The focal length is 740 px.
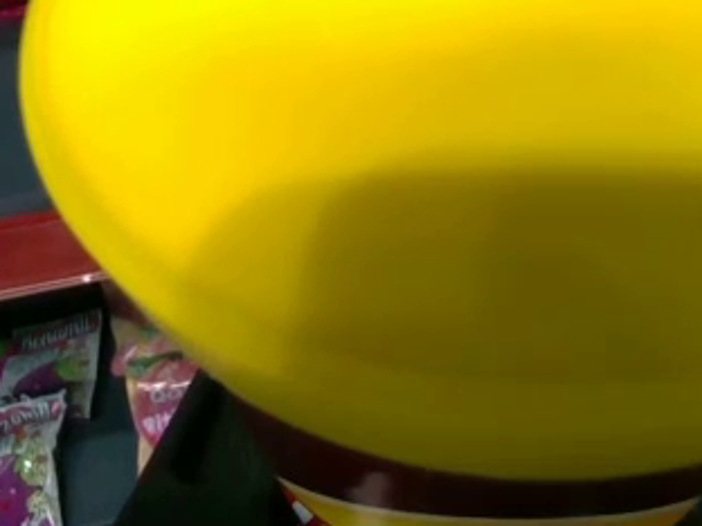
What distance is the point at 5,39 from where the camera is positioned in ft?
1.492

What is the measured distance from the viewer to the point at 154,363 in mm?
730

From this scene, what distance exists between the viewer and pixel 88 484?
2.310 feet

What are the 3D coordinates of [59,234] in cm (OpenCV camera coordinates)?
(-13.8, -1.3, 35.5)

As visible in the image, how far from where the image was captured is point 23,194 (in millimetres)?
356

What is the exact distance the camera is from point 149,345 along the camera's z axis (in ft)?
2.461

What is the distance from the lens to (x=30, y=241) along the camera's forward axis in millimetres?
356

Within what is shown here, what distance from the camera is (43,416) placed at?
72.4 cm

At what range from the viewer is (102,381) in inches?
30.23

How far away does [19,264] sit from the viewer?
0.360 meters
